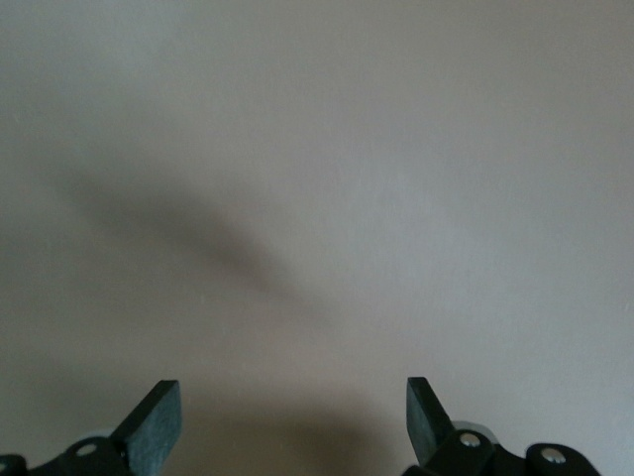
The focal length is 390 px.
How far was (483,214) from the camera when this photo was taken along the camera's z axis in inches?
12.34

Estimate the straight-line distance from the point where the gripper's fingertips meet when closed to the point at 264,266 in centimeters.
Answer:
15.0

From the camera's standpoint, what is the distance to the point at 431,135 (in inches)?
11.84

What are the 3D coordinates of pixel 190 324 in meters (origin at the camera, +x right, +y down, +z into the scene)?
(-0.103, 0.066, 0.305)

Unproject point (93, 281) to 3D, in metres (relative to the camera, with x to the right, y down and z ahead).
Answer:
(-0.175, 0.030, 0.294)

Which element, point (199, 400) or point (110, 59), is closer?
point (110, 59)

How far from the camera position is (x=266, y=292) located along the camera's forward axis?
307mm

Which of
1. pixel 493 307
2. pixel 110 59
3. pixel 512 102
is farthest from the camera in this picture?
pixel 493 307

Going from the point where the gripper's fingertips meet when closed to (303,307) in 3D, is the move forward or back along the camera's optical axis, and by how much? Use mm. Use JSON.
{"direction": "forward", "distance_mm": 147}

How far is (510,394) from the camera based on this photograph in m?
0.338

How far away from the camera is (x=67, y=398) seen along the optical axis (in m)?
0.305

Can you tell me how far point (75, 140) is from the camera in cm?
27.9

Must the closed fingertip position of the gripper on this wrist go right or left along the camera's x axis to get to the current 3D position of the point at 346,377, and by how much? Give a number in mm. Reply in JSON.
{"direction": "right", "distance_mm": 32}

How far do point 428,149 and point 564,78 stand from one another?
0.403 feet

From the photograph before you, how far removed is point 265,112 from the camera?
0.288 meters

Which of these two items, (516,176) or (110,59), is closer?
(110,59)

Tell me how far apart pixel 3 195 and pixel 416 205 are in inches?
12.25

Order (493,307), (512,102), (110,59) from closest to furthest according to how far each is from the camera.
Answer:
(110,59)
(512,102)
(493,307)

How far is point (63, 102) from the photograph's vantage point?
0.275 metres

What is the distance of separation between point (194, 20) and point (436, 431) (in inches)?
11.70

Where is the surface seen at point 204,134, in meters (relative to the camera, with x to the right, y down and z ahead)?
(-0.086, -0.081, 0.286)

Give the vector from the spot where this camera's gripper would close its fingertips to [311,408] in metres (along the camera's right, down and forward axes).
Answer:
(0.003, 0.078, 0.160)

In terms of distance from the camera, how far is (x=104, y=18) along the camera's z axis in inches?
10.60

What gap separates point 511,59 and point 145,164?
0.293m

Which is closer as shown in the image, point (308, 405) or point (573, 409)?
point (308, 405)

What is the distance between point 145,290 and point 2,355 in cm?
12.1

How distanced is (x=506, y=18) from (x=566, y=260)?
0.661 feet
